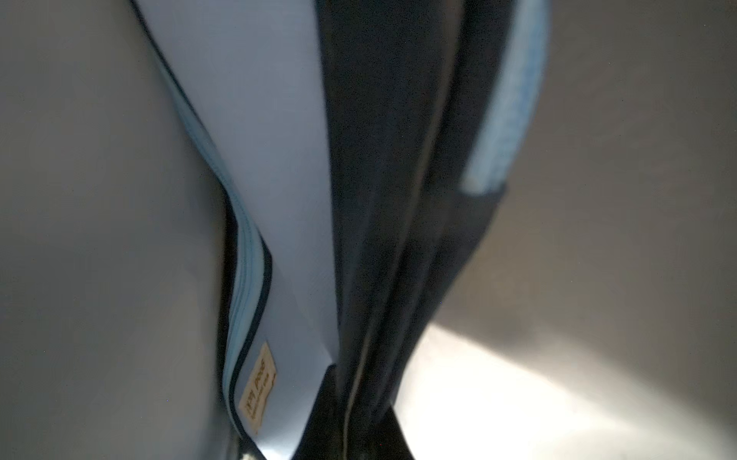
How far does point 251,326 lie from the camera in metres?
0.135

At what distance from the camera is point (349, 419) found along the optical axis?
2.88 inches

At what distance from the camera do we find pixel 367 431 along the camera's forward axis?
71 millimetres

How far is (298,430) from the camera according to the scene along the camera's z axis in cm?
13.7

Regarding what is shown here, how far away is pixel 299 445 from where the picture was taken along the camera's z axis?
6.0 cm

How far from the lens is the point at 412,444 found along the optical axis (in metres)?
0.178

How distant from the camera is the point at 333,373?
8.6cm

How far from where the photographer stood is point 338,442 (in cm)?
6.7

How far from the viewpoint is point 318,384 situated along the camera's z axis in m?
0.122
